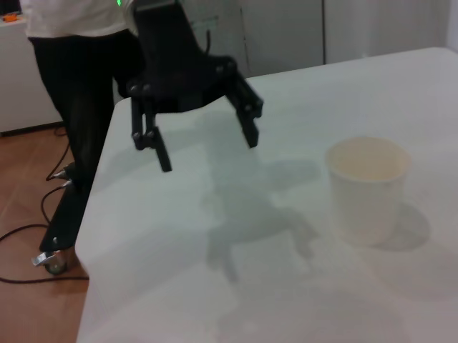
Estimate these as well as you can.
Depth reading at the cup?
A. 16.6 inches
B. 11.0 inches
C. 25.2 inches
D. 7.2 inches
A
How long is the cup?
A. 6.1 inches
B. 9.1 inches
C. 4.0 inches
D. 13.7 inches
C
